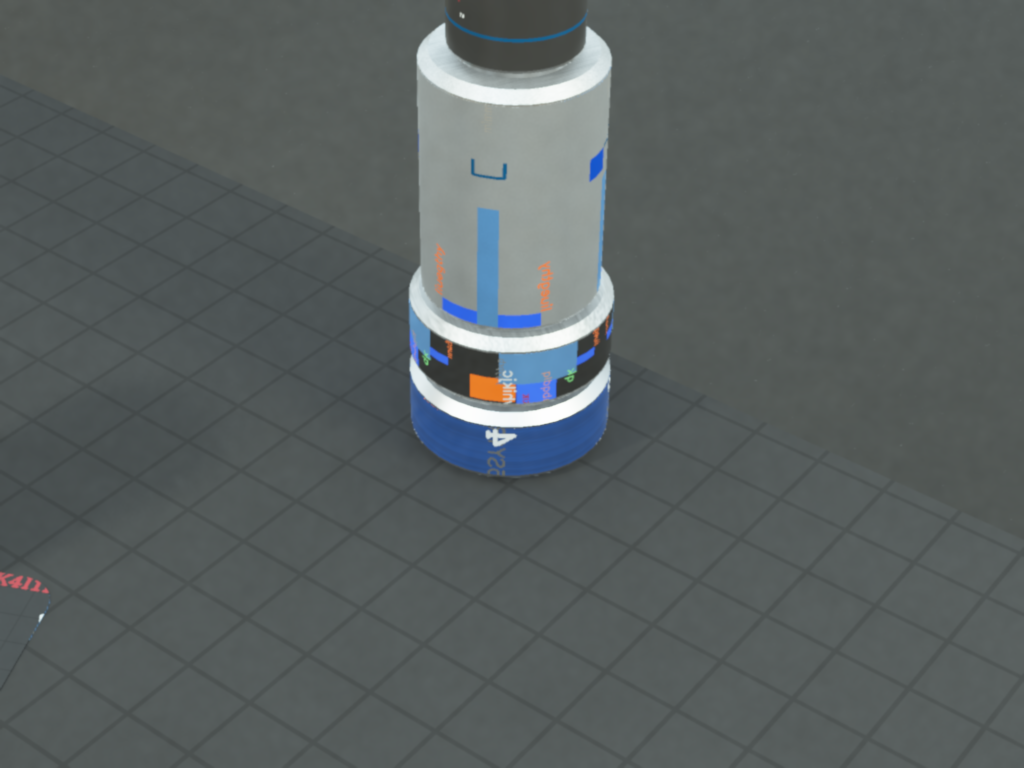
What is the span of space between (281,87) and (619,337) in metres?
0.732

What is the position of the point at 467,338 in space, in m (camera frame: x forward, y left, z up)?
(0.788, 0.018, 0.018)

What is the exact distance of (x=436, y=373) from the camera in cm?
80.7

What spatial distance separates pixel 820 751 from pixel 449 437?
20.7 centimetres

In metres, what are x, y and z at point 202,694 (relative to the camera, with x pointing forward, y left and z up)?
(0.726, 0.114, -0.114)

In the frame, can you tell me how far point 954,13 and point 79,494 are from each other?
7.782 ft

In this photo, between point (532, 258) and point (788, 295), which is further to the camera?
point (788, 295)

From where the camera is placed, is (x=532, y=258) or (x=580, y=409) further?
(x=580, y=409)

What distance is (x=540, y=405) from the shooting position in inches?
31.79

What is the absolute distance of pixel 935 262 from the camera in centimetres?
242.1

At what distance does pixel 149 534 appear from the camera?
79.4cm

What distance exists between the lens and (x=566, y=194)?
751 mm

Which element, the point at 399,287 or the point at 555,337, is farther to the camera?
the point at 399,287

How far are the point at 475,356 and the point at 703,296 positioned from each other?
1.590m

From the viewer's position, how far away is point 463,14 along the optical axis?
0.716 meters

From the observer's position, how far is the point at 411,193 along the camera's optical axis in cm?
253.1

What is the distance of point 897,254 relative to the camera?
2.434 metres
